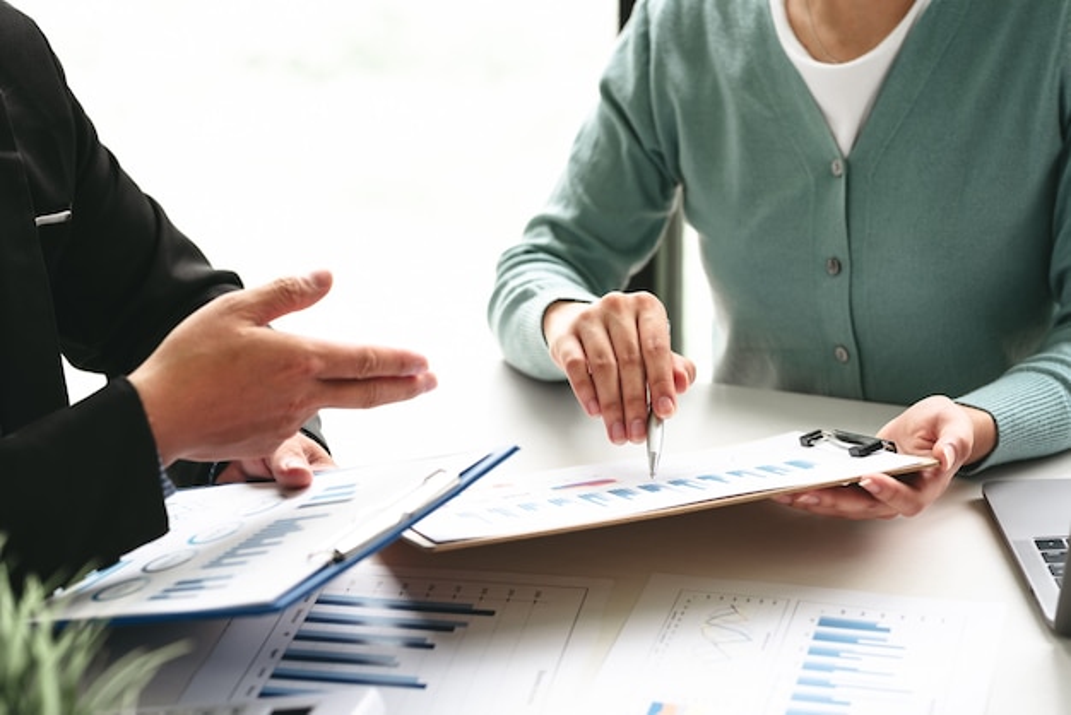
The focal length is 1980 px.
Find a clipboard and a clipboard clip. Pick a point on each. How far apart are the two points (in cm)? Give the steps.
Clipboard: pixel (659, 491), depth ≈ 118.0 cm
Clipboard clip: pixel (389, 515), depth ≈ 106.7 cm
Gap in the image plane ≈ 15.3 cm
Depth gap = 118.0 - 106.7 = 11.3 cm
Total distance = √(gap in the image plane² + depth gap²) = √(15.3² + 11.3²) = 19.0 cm
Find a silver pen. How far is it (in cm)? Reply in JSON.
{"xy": [654, 440], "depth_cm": 123.7}
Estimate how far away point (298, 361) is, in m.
1.10
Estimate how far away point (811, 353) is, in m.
1.54
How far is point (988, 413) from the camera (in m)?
1.25
